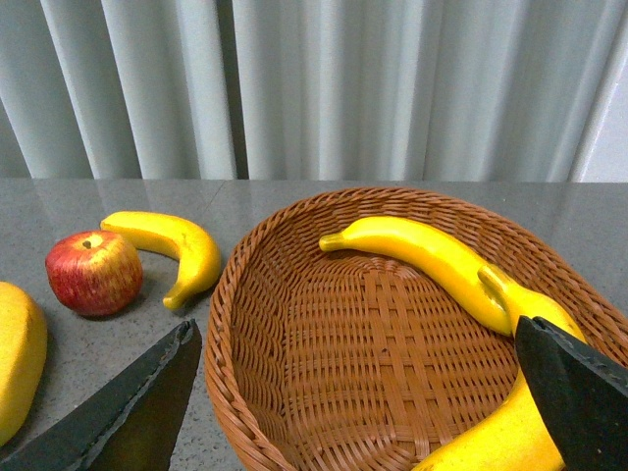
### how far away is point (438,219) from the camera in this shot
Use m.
Looks like 0.391 m.

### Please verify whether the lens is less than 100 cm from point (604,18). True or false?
true

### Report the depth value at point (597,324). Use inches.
Depth: 9.6 in.

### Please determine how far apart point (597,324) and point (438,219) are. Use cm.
17.3 cm or so.

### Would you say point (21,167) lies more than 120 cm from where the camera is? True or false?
false

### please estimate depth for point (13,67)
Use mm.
I'd estimate 561 mm.

